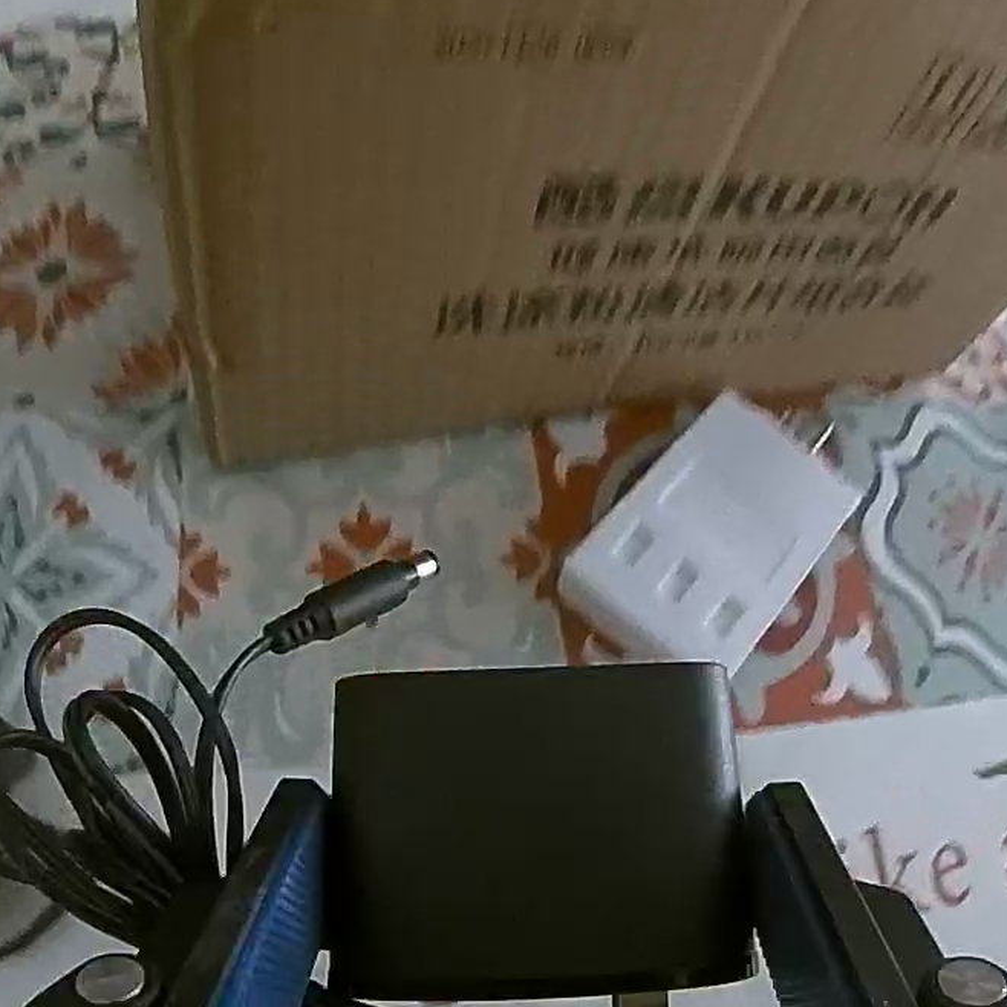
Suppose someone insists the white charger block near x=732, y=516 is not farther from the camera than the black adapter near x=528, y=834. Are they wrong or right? wrong
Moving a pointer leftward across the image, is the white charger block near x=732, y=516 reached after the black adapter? no
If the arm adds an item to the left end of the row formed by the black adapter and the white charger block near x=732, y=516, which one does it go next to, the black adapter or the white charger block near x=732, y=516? the black adapter
